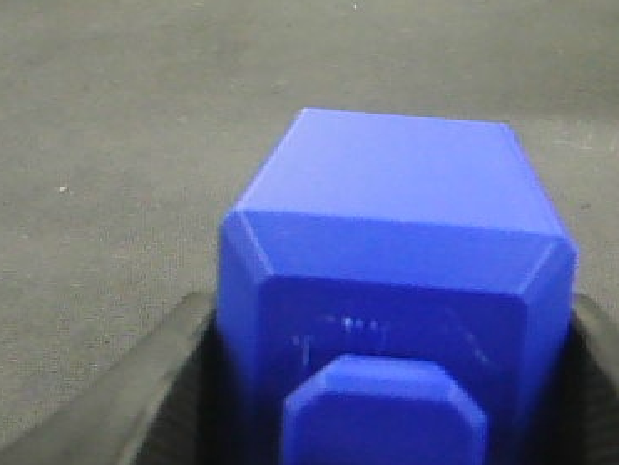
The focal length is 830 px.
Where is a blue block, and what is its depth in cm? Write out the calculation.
Pixel: (404, 240)
Endpoints: (216, 321), (561, 347)
Span in the image = √((561 − 216)² + (347 − 321)²) = 346 px
Physical span ≈ 4.5 cm
Depth = focal length × physical span ÷ span in the image = 830 × 4.5 ÷ 346 = 10.8 cm
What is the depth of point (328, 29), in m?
0.870
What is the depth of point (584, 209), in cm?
56.8
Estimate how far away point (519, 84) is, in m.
0.744
